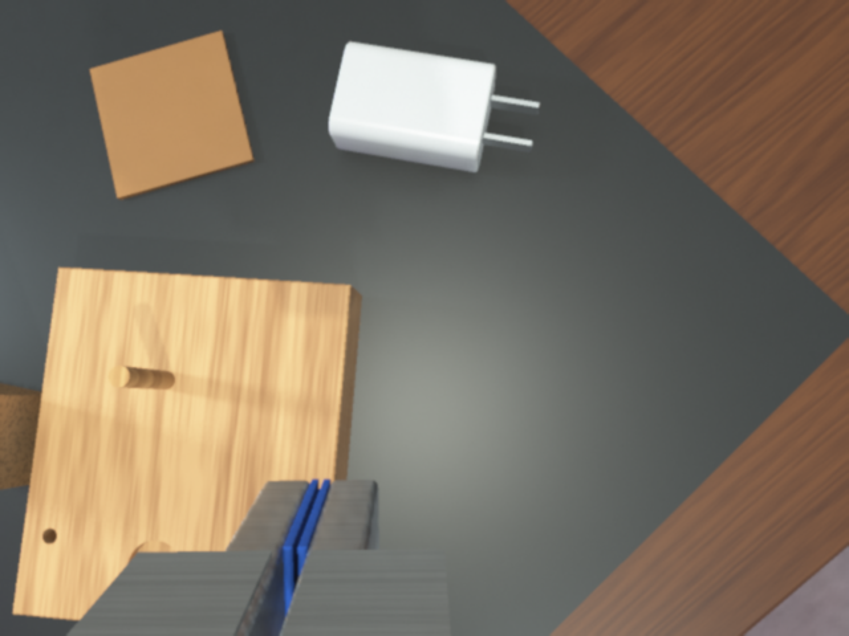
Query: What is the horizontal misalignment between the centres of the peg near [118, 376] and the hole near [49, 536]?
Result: 5.7 cm.
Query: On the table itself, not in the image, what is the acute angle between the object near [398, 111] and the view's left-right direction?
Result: 11 degrees.
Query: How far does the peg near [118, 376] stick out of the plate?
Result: 2.9 cm.
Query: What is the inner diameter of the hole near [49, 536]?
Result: 0.5 cm.
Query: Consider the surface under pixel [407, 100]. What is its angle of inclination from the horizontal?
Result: 0 degrees.
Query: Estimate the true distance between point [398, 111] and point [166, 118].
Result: 8.5 cm.
